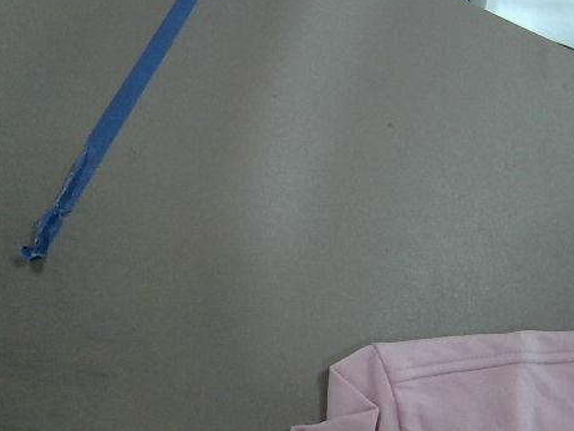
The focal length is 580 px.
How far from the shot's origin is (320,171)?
0.273 meters

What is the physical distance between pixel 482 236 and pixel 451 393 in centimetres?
8.0

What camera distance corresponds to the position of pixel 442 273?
26.5cm

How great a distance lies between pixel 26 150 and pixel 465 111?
22.0 cm

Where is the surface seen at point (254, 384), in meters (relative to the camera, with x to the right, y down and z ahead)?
(-0.012, 0.065, 0.220)

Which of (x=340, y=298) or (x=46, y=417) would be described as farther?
(x=340, y=298)

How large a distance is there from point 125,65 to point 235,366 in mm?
149

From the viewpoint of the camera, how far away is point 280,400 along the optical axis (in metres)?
0.220

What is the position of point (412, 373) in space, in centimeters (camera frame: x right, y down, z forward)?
(5.2, 6.5, 23.8)

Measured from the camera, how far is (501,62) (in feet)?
1.121

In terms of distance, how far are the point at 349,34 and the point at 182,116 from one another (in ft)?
0.364

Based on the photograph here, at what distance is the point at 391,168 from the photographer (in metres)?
0.285

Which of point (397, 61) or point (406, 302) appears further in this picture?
point (397, 61)

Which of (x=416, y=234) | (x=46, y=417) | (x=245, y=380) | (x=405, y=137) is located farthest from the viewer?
(x=405, y=137)

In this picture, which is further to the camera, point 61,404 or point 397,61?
point 397,61

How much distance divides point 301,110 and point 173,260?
0.338 feet

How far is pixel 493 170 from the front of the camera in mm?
302

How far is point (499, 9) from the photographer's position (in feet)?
1.730

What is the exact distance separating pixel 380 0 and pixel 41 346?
0.259 metres

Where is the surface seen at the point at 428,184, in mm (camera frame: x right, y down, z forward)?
(69, -15, 287)

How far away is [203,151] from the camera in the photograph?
261mm

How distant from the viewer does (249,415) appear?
0.214 m

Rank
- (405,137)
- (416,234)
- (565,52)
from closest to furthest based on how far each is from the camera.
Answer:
(416,234) → (405,137) → (565,52)
